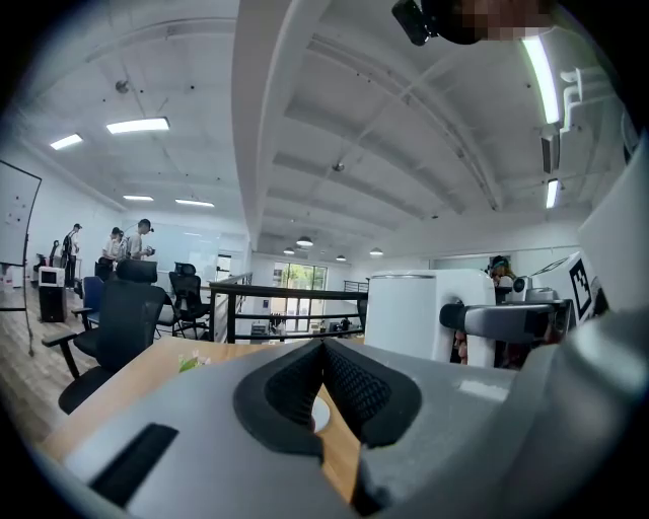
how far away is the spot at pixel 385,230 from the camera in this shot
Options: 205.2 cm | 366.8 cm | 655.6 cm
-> 655.6 cm
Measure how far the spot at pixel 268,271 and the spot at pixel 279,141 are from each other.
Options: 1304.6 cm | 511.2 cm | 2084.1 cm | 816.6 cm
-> 511.2 cm
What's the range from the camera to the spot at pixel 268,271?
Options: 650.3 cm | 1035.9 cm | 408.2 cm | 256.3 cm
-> 650.3 cm
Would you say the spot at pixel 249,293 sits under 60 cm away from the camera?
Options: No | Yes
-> No
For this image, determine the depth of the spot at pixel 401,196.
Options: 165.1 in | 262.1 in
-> 165.1 in
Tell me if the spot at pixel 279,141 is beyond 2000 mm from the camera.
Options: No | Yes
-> Yes
